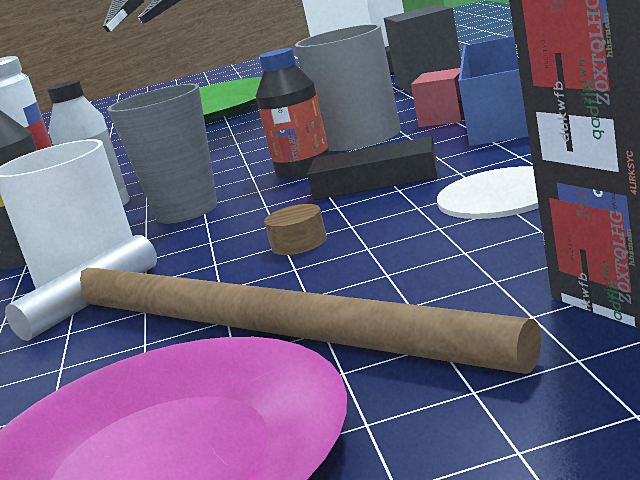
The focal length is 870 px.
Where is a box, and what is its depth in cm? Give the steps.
Position in the image: (373, 168)
Opposite edges: (308, 180), (435, 157)
Span in pixels = √((435 − 308)² + (180 − 157)²) = 129 px
Real span ≈ 10.2 cm
Depth = focal length × real span ÷ span in pixels = 870 × 10.2 ÷ 129 = 68.8 cm
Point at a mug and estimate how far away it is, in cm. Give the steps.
Position in the image: (63, 207)
Opposite edges: (13, 228), (117, 189)
Span in pixels = √((117 − 13)² + (228 − 189)²) = 111 px
Real span ≈ 7.8 cm
Depth = focal length × real span ÷ span in pixels = 870 × 7.8 ÷ 111 = 61.1 cm
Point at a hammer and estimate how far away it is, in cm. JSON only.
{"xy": [278, 312], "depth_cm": 46.6}
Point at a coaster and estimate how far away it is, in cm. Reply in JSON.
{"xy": [491, 194], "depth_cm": 60.8}
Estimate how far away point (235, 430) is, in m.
0.40
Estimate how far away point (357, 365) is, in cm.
43.4
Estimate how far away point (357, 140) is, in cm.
81.3
